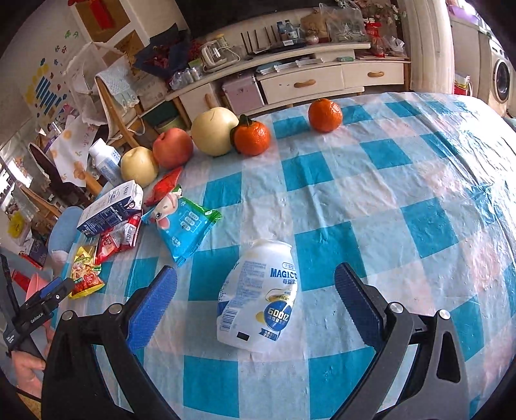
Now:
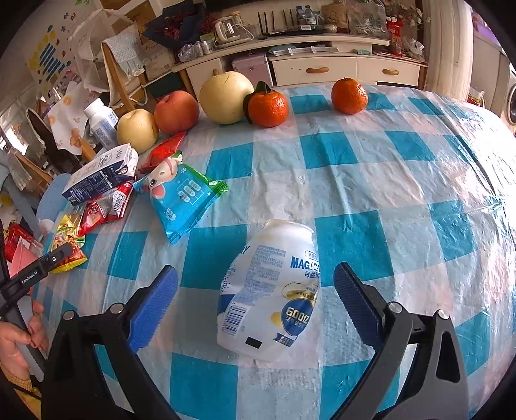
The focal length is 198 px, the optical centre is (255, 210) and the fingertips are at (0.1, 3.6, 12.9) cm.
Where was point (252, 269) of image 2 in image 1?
[241, 280]
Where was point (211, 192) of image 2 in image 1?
[207, 220]
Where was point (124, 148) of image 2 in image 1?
[129, 185]
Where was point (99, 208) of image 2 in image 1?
[112, 239]
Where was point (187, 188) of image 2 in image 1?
[188, 218]
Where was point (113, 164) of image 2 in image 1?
[121, 200]
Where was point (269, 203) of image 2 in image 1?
[256, 225]
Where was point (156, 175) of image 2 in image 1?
[160, 209]
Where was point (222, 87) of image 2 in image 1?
[209, 123]
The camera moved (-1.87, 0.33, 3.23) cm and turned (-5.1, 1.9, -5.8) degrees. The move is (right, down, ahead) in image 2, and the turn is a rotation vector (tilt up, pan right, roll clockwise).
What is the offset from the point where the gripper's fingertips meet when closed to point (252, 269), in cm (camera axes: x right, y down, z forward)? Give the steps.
In image 1: (241, 280)
Lens distortion: small
With the camera's turn undone = (241, 280) rotated by (5.1, -1.9, 5.8) degrees = (229, 259)
Disparity in x = 229 − 252 = -23 px
Pixels from centre = 229 − 255 = -26 px
Depth = (focal length × move right − pixels from centre × move ahead) ÷ disparity = (198 × (-1.87) − (-26) × 3.23) ÷ (-23) = (-370.26 − (-83.98)) ÷ (-23) = -286.28 ÷ (-23) = 12.4 cm
Right of the camera = (x − centre x) × depth ÷ focal length = (252 − 255) × 12.4 ÷ 198 = -0.2 cm
Down from the camera = (y − centre y) × depth ÷ focal length = (269 − 210) × 12.4 ÷ 198 = 3.7 cm
Offset = (right, down, depth) − fingertips = (-0.2, 3.7, 12.4) − (0.1, 3.6, 12.9) = (-0.3, 0.1, -0.5) cm
Is that point where the fingertips would close? yes
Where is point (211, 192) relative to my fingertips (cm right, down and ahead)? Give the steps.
In image 1: (207, 220)
Lens distortion: small
With the camera's turn undone = (207, 220) rotated by (5.1, -1.9, 5.8) degrees = (200, 197)
Disparity in x = 200 − 211 = -11 px
Pixels from centre = 200 − 255 = -55 px
Depth = (focal length × move right − pixels from centre × move ahead) ÷ disparity = (198 × (-1.87) − (-55) × 3.23) ÷ (-11) = (-370.26 − (-177.65)) ÷ (-11) = -192.61 ÷ (-11) = 17.5 cm
Right of the camera ≈ -4.0 cm
Down from the camera ≈ -1.7 cm
Offset = (right, down, depth) − fingertips = (-4.0, -1.7, 17.5) − (0.1, 3.6, 12.9) = (-4.1, -5.3, 4.6) cm
Is that point where the fingertips would close? no
